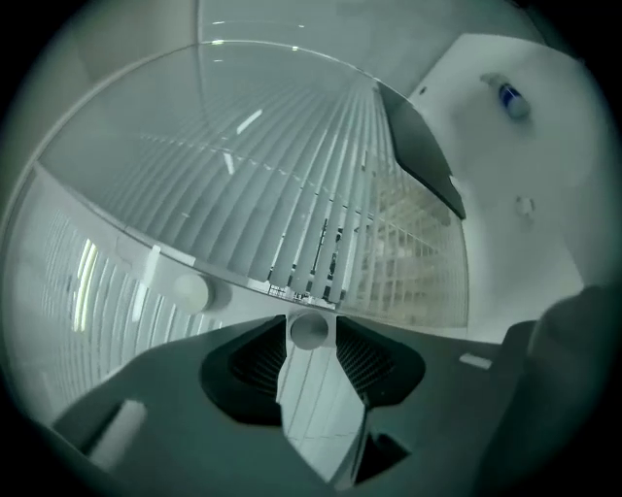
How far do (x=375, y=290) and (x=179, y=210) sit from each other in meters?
0.250

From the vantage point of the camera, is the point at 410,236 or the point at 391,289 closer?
the point at 391,289

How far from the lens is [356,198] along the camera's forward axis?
0.201 meters

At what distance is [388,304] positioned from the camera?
0.168 metres

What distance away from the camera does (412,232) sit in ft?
0.712

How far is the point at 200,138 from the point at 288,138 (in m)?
0.137

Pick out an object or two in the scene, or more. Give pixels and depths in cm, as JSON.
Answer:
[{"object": "slats", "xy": [321, 185], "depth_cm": 19.0}]

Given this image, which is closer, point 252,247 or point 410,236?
point 252,247

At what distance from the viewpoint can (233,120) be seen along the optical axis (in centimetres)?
18.4

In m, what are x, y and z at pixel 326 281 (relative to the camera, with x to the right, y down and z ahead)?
(0.016, 0.037, 0.155)

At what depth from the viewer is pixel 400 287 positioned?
0.592ft

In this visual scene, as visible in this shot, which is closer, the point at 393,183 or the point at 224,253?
the point at 224,253

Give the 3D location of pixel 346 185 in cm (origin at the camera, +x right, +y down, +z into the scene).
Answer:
(5.1, -8.9, 20.3)

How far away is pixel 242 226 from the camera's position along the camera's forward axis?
0.480 ft

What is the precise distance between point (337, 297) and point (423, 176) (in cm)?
26.4

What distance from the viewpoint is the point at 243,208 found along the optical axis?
152mm

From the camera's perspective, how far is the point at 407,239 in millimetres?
209

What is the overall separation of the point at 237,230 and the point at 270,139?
6.15 inches
